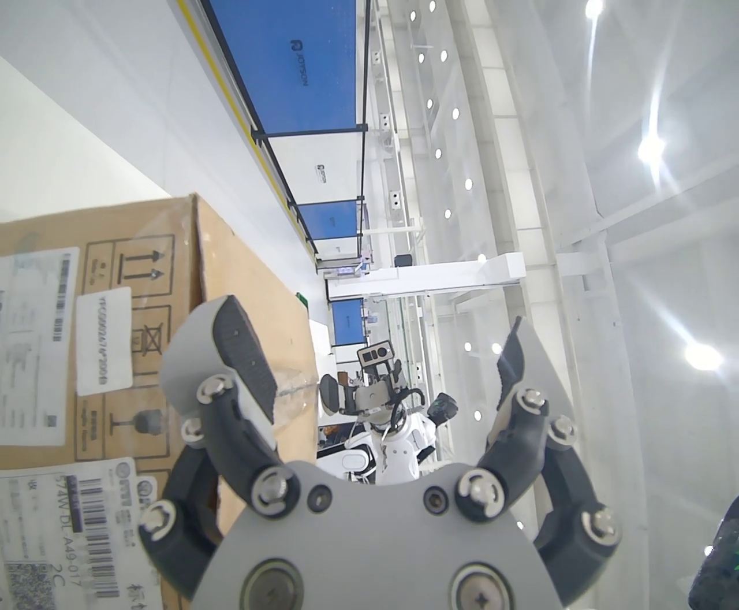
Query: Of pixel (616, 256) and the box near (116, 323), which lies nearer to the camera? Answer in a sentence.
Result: The box near (116, 323) sits closer.
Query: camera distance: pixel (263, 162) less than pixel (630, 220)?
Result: yes
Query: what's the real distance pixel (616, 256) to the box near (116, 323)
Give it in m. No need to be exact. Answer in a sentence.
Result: The distance is about 5.2m.
